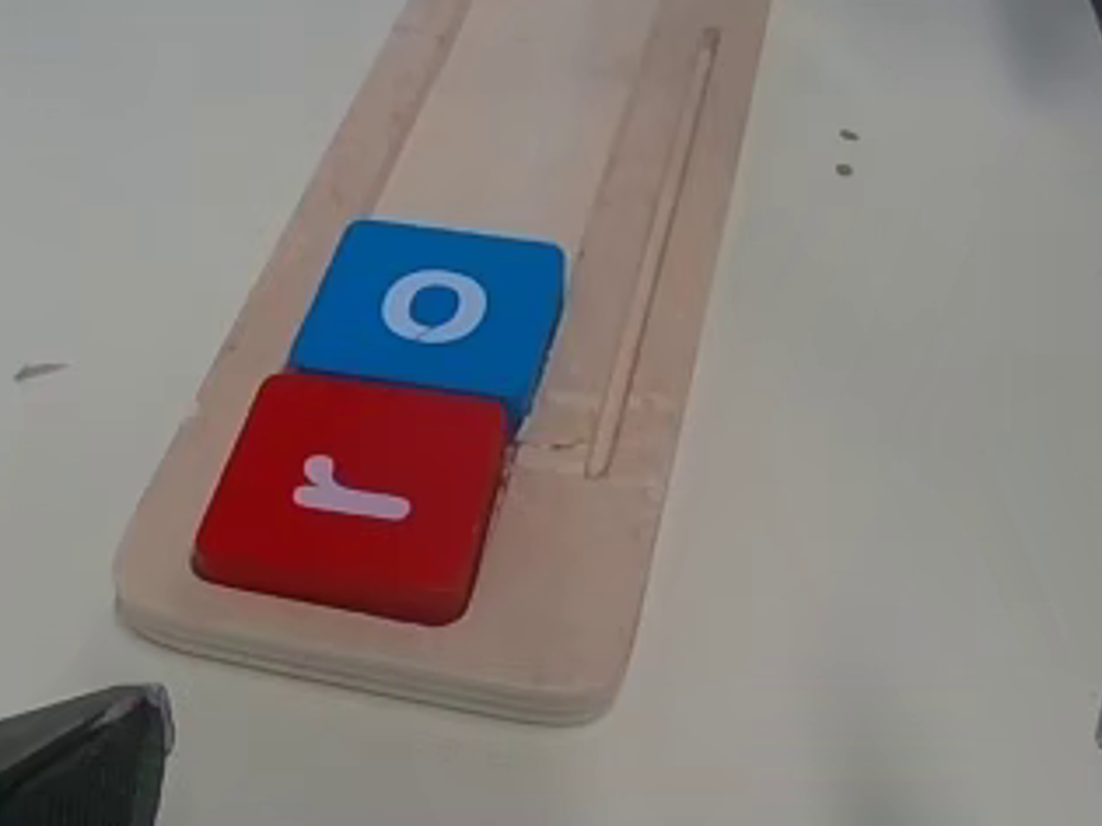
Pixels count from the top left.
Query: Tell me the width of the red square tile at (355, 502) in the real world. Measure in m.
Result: 0.032
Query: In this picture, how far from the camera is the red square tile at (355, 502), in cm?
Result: 16.0
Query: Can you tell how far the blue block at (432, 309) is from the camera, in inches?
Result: 7.2
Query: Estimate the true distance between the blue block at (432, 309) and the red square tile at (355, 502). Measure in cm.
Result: 3.5
